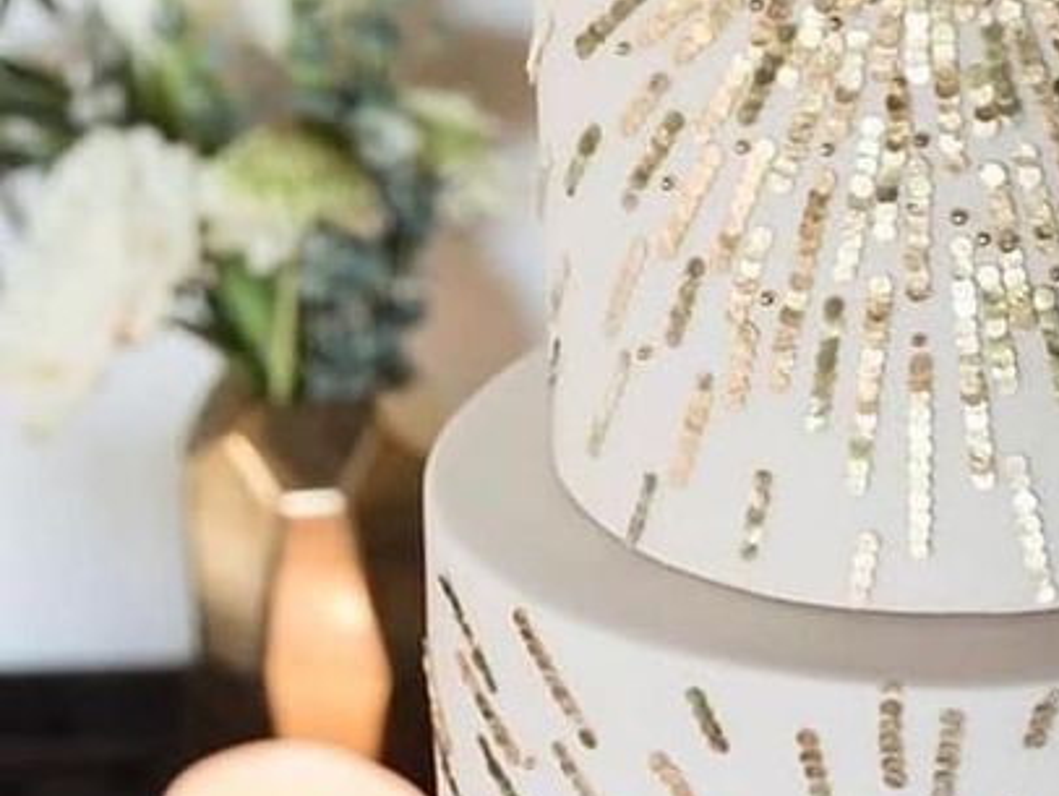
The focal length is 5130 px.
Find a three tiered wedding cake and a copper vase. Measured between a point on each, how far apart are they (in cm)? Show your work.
Three tiered wedding cake: pixel (961, 304), depth ≈ 113.3 cm
Copper vase: pixel (306, 572), depth ≈ 154.3 cm
Difference across the image ≈ 21.2 cm
Depth difference = 154.3 - 113.3 = 41.0 cm
Total distance = sqrt(difference across the image^2 + depth difference^2) = sqrt(21.2^2 + 41.0^2) = 46.2 cm
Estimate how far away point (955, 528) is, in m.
1.150
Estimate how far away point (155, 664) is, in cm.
168.4
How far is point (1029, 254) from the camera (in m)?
1.131
